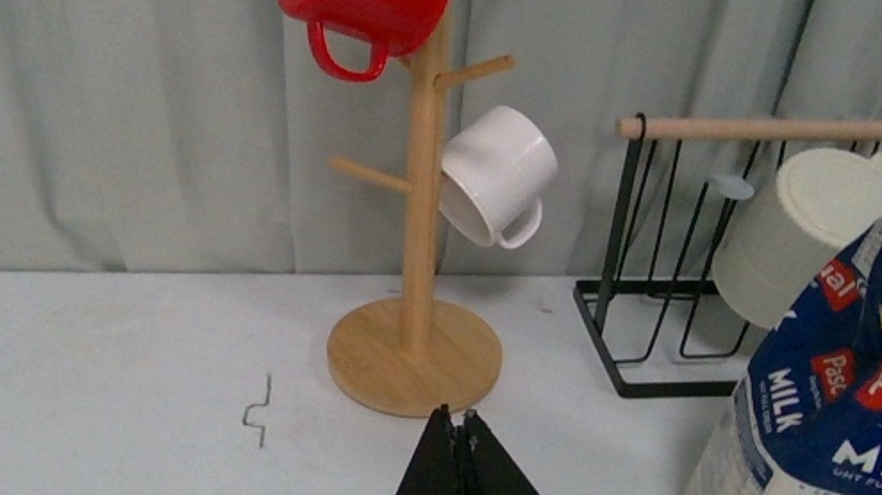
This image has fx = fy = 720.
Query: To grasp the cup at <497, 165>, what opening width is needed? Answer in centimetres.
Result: About 8 cm.
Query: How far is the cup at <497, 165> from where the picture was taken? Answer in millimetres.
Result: About 448 mm.
